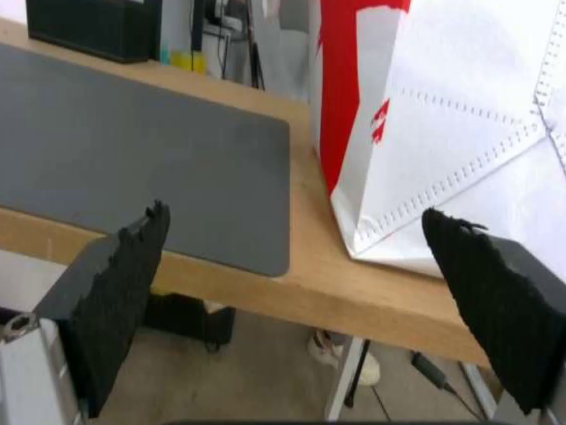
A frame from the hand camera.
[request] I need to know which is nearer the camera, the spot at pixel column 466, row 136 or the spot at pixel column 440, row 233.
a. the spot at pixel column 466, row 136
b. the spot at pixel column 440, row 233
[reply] b.
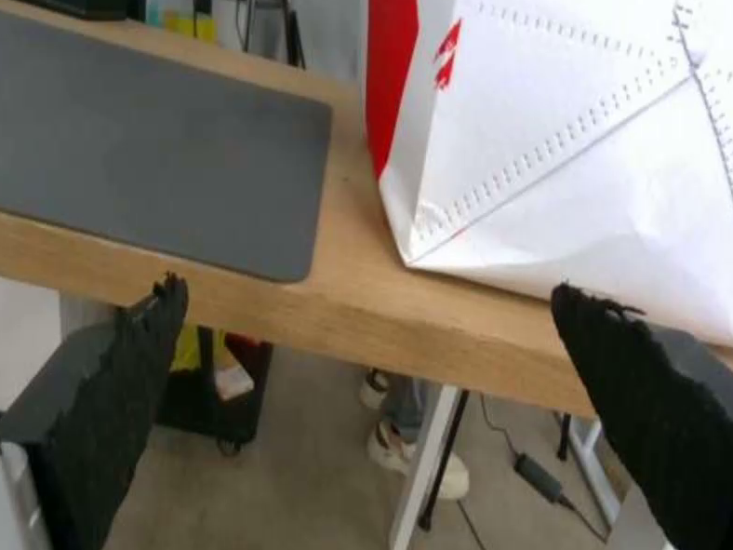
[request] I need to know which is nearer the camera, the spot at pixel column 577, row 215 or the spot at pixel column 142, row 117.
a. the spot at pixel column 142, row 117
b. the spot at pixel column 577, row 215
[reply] b.
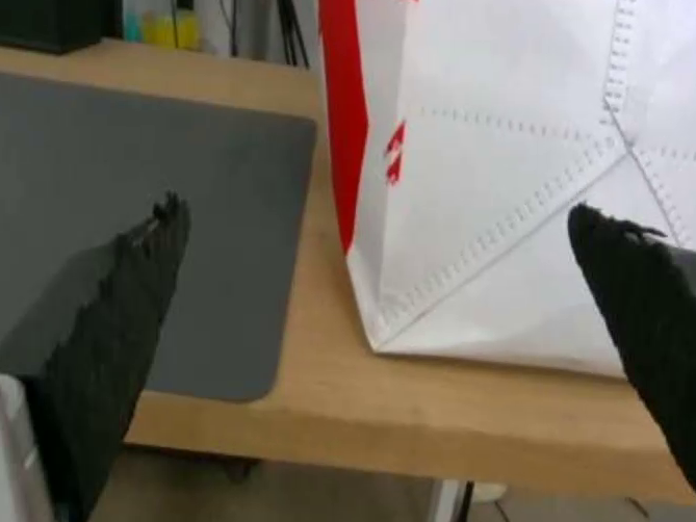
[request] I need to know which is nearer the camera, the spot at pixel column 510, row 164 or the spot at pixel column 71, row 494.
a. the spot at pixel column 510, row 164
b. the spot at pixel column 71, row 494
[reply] b.
